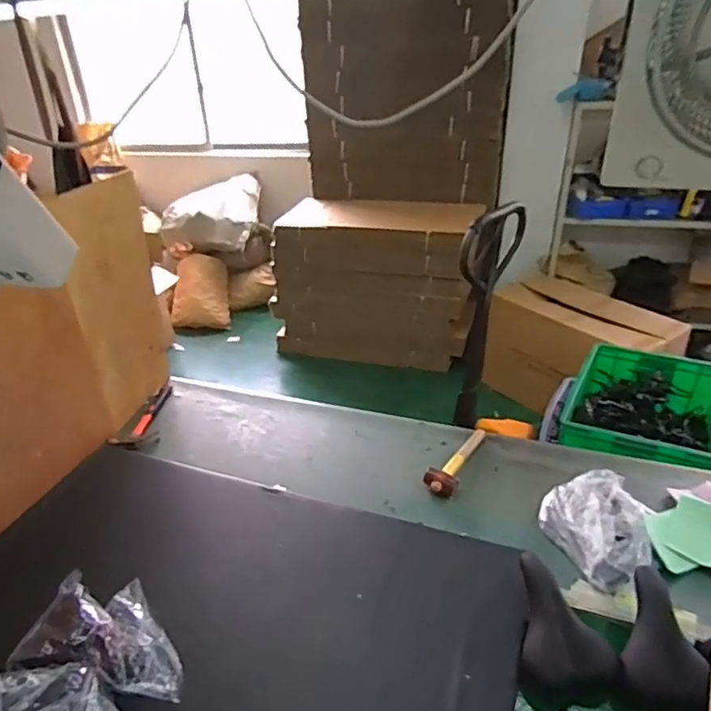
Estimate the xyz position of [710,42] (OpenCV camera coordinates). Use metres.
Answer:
(0.375, -0.329, 0.669)

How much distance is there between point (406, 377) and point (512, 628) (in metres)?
1.696

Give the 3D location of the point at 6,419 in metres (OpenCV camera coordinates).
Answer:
(-0.814, 0.151, 1.271)

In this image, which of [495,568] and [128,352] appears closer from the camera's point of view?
[495,568]

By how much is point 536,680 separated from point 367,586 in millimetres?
352

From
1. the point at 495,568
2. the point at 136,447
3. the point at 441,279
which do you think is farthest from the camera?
the point at 441,279

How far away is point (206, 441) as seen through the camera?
63.20 inches

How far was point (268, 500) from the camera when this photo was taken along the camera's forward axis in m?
1.304

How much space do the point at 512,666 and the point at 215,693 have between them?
58.5 centimetres

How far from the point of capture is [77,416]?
147.1 centimetres

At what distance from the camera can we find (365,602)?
1.116 metres

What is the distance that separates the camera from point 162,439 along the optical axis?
1610 millimetres

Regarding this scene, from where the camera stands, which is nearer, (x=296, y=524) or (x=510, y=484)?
(x=296, y=524)

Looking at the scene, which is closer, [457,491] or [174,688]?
[174,688]

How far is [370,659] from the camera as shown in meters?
1.015

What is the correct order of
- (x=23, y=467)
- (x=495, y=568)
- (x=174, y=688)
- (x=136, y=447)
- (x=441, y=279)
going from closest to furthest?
1. (x=174, y=688)
2. (x=495, y=568)
3. (x=23, y=467)
4. (x=136, y=447)
5. (x=441, y=279)

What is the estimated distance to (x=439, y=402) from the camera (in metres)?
2.417

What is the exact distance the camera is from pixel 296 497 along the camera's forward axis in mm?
1298

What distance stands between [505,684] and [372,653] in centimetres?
24.1

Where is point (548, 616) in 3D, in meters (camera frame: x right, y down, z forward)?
(0.353, 0.482, 1.022)

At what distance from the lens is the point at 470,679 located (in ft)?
3.162

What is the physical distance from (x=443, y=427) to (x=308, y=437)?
14.91 inches

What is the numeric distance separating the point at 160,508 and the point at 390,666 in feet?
2.145
